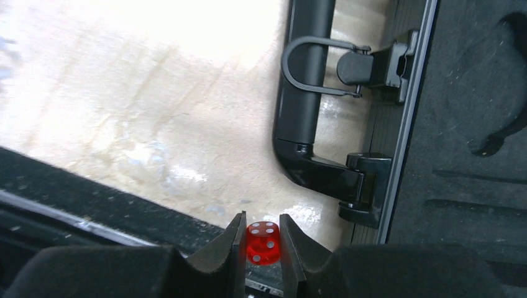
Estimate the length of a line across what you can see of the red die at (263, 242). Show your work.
Actual size ≈ 2.0 cm
Edges: (263, 221), (263, 265)
Apparent size = 265 - 221 = 44 px
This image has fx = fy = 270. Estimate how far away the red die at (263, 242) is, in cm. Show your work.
Depth = focal length × actual size / apparent size = 270 × 2.0 / 44 = 12.3 cm
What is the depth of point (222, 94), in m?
0.171
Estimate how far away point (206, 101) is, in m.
0.171
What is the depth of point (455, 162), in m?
0.138
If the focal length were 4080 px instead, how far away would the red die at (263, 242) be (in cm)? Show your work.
Depth = focal length × actual size / apparent size = 4080 × 2.0 / 44 = 185.5 cm
